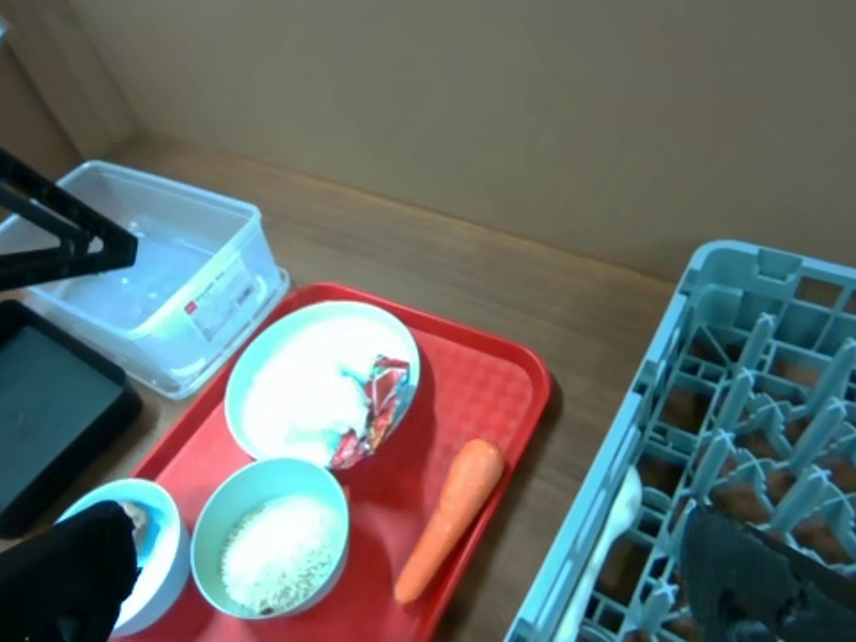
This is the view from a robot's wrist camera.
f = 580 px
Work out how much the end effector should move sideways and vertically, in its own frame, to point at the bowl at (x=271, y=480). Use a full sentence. In the gripper frame, pointing the fingers straight at the bowl at (x=271, y=480) calls for a shift of 110 millimeters left and 239 millimeters down.
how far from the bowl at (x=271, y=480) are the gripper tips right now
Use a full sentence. The bowl at (x=271, y=480) is located 396 millimeters from the end effector's fingertips.
